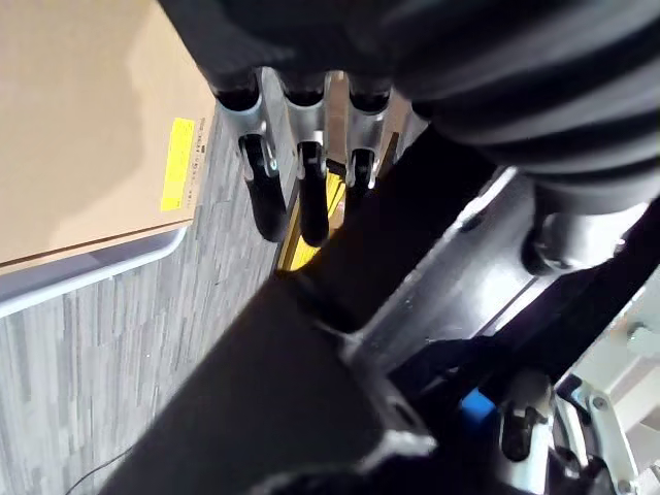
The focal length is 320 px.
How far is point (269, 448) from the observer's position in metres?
0.060

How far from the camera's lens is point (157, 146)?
1.144 ft

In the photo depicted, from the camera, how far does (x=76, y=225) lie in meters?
0.302

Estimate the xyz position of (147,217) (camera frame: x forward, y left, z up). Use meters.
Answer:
(0.386, 0.226, 0.060)

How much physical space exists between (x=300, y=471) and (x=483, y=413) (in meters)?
0.108

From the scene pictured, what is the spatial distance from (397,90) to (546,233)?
57mm

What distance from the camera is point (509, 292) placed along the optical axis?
0.121 metres

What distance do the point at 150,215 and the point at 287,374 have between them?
1.304 feet

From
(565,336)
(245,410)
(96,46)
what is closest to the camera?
(245,410)

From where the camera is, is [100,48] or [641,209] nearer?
[641,209]

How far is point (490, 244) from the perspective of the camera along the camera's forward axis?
9.2 centimetres

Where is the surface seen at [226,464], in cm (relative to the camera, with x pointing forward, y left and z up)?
(8.7, 3.0, -5.4)

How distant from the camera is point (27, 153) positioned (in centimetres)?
23.6

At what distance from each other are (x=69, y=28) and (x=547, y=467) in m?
0.380

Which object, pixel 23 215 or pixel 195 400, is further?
pixel 23 215

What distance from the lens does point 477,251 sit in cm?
9.0

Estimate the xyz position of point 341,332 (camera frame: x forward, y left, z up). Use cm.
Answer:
(7.0, -0.1, -1.4)

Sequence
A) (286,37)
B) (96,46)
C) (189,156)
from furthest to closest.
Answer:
(189,156) → (96,46) → (286,37)

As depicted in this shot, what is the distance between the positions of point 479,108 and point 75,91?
0.313 metres

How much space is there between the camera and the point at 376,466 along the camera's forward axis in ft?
0.198

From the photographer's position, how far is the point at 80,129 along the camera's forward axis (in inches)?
10.42

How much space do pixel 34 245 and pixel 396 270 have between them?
33.5cm

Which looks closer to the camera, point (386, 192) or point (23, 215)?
point (386, 192)
